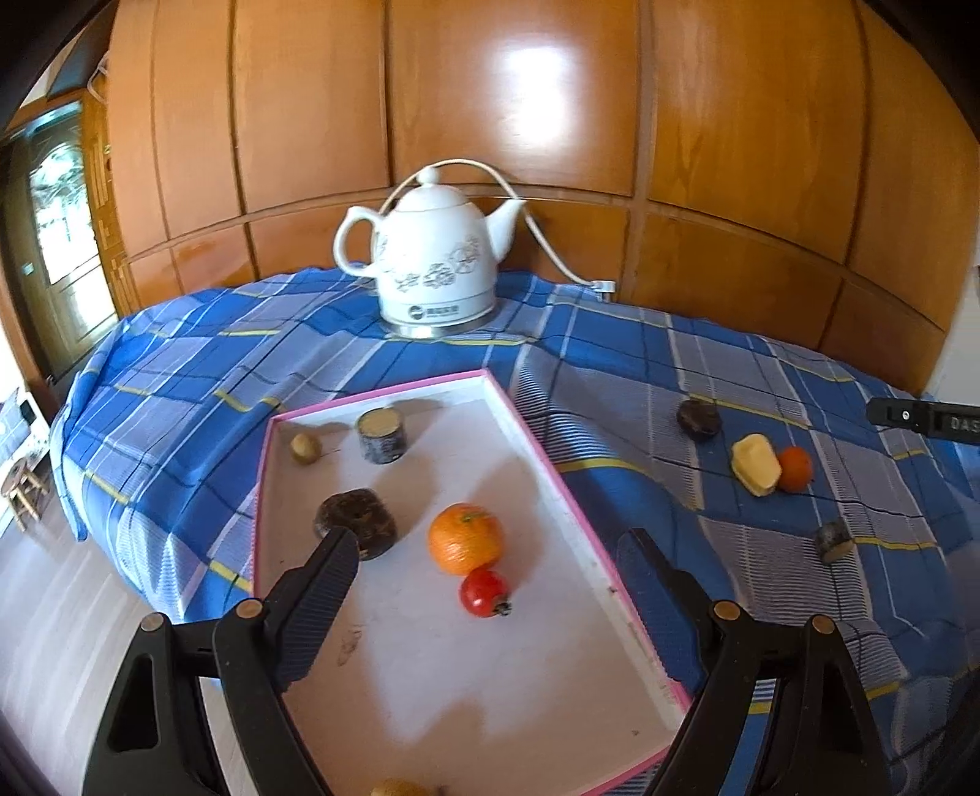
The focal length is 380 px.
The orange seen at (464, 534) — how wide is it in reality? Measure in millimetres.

About 41mm across.

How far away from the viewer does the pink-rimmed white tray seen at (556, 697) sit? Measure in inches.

5.8in from the camera.

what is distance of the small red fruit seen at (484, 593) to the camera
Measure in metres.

Close to 0.174m.

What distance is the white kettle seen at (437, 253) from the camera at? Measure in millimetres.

About 369mm.

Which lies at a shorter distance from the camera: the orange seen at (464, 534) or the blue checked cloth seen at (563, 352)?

The orange is in front.

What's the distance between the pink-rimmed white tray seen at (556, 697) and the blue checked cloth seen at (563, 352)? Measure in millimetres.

About 326mm, straight-line.

